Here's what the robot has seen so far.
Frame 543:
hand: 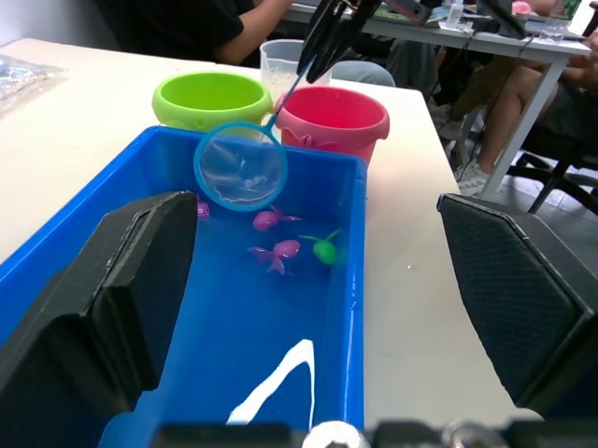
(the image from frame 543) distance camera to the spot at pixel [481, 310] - 3.1 in
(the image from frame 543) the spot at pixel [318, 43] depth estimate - 11.8 in
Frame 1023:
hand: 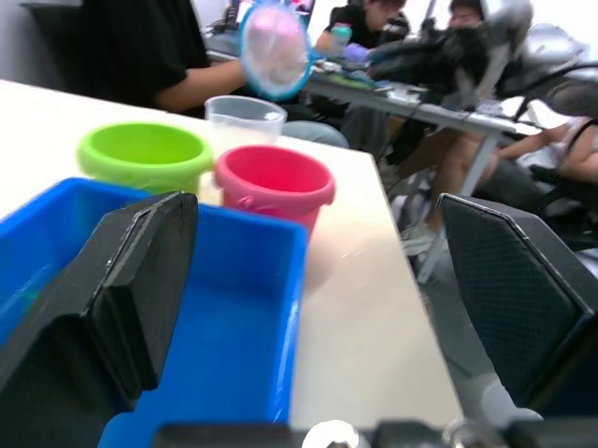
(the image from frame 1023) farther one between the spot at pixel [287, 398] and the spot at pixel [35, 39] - The spot at pixel [35, 39]
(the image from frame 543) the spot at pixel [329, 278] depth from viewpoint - 11.0 in
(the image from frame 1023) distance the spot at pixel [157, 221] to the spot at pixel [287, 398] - 4.1 in
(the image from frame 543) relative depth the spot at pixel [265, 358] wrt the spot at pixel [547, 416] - 6.2 in
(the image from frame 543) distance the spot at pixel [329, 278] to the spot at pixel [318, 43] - 7.5 in
